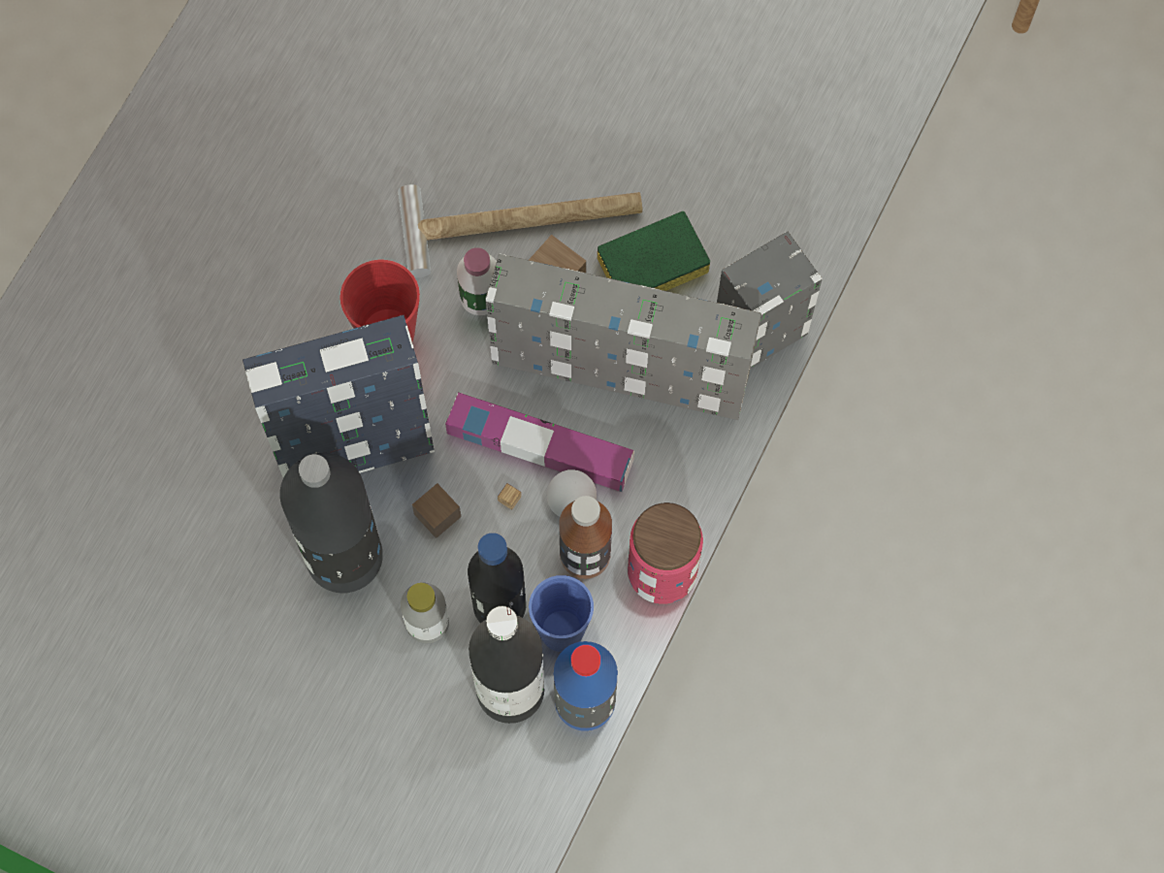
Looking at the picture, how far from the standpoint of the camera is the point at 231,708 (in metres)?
2.45

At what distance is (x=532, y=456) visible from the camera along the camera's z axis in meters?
2.53

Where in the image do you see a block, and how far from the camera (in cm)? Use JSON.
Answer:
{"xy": [436, 510], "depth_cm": 248.9}

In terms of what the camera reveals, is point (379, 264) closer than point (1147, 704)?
Yes

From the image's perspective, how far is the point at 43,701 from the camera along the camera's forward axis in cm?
245.4

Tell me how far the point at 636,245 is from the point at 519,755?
2.019 ft

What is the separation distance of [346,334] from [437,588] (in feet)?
1.02

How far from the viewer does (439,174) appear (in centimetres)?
267.1

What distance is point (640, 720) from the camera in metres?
3.13

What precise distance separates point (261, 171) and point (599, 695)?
0.80 meters

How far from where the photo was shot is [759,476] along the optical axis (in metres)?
3.25

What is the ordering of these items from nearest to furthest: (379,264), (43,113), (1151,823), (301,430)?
(301,430) < (379,264) < (1151,823) < (43,113)

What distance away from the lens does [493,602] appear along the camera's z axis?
2.37m

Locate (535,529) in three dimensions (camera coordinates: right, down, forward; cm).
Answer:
(-5.3, 10.6, 252.3)

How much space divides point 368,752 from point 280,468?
0.33 meters

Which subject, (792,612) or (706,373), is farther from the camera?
(792,612)

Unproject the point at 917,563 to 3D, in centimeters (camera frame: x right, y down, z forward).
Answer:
(48.6, 18.4, 320.6)

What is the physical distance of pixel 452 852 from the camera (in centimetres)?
240.0
